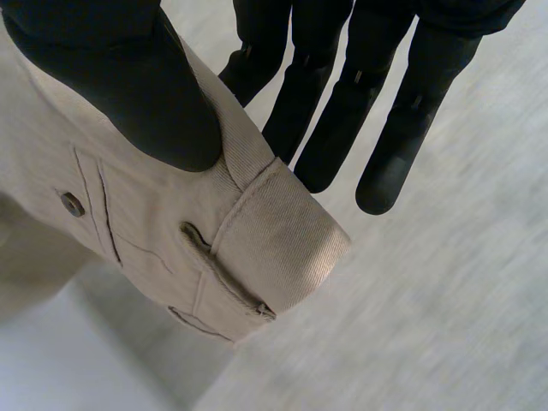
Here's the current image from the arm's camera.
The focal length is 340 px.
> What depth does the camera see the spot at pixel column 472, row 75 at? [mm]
About 547 millimetres.
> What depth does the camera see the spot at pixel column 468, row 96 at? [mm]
About 541 millimetres.
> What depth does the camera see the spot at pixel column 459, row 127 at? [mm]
About 534 millimetres.
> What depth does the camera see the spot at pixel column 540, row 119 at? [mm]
About 533 millimetres.
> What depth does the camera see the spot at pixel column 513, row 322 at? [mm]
About 511 millimetres.
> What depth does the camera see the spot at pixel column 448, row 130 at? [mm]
About 535 millimetres.
